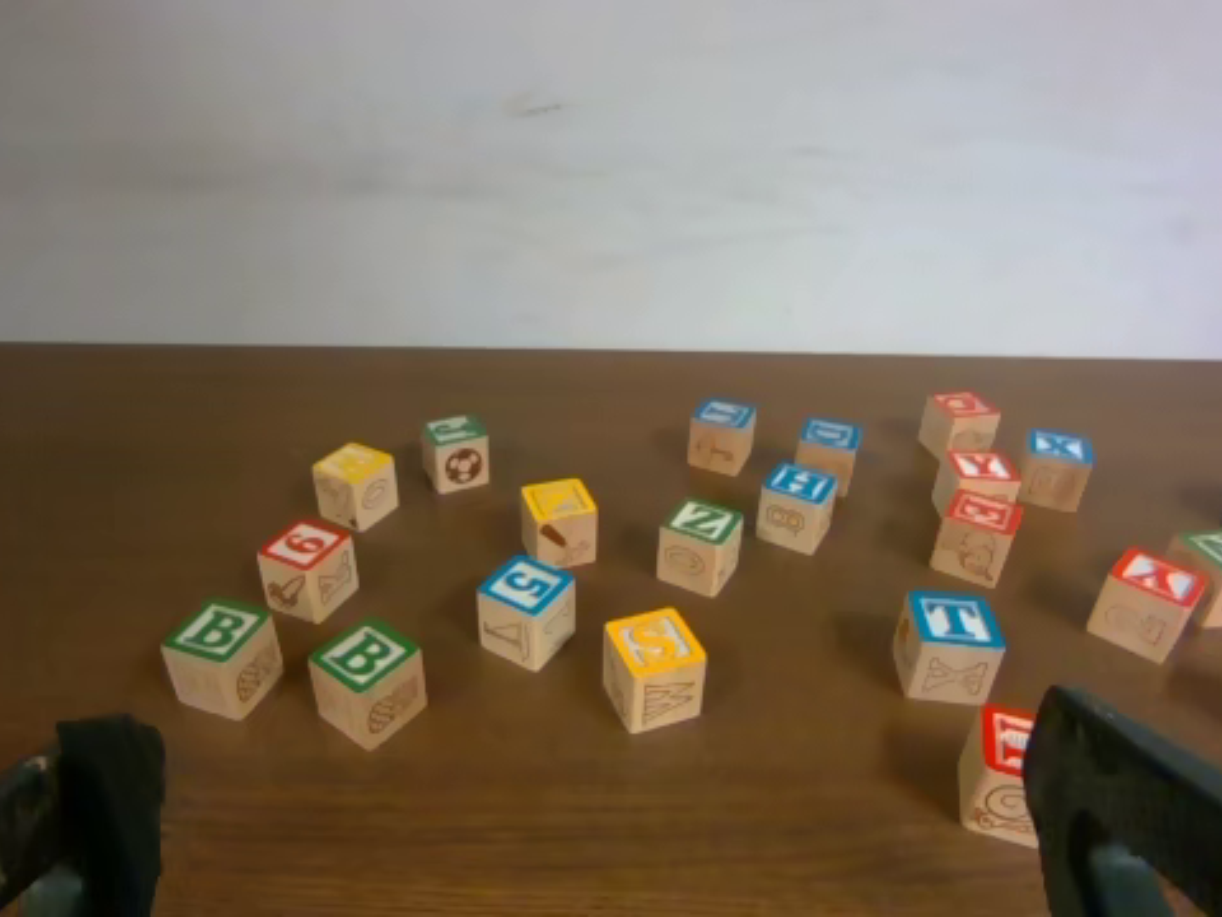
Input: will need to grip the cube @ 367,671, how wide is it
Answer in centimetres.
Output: 4.5 centimetres
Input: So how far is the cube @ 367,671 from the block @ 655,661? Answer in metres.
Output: 0.104 metres
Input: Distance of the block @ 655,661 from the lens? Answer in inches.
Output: 11.9 inches
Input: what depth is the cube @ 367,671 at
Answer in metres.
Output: 0.298 metres
